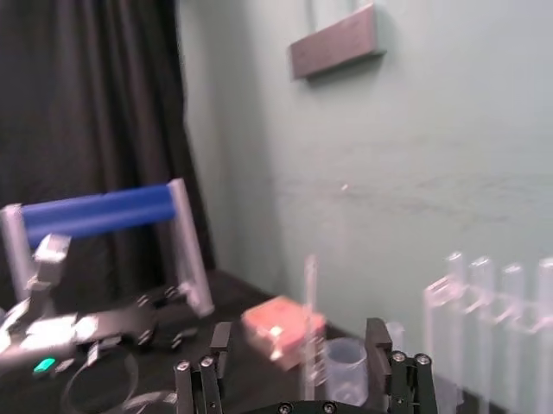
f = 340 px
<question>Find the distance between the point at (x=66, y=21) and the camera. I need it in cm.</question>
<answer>About 107.3 cm</answer>
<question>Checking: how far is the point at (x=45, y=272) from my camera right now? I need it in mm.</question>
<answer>About 360 mm</answer>
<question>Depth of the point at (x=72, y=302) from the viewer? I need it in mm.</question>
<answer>About 1164 mm</answer>
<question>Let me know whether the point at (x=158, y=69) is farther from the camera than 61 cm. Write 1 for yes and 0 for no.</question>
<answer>1</answer>
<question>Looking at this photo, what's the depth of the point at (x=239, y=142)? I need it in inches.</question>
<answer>About 48.3 in</answer>
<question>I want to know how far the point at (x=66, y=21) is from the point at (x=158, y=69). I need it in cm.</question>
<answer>About 40.6 cm</answer>
